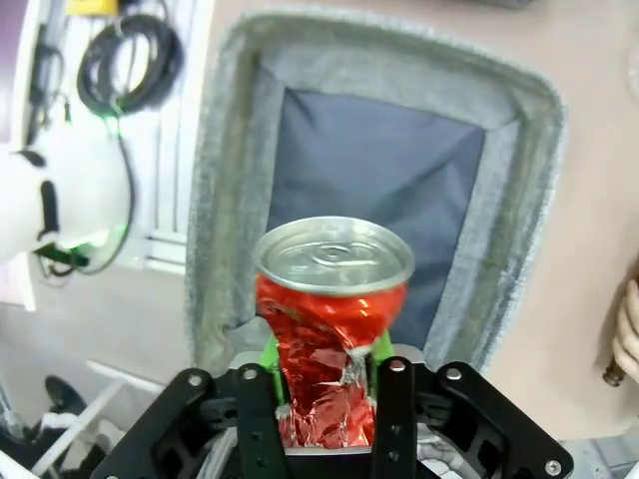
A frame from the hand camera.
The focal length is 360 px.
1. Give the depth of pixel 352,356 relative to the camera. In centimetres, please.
11.8
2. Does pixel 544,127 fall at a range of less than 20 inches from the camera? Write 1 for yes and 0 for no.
1
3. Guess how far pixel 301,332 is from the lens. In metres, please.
0.121
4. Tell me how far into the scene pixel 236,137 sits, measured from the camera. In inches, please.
10.5
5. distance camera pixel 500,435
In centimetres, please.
7.9
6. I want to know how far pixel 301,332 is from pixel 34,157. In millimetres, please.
370
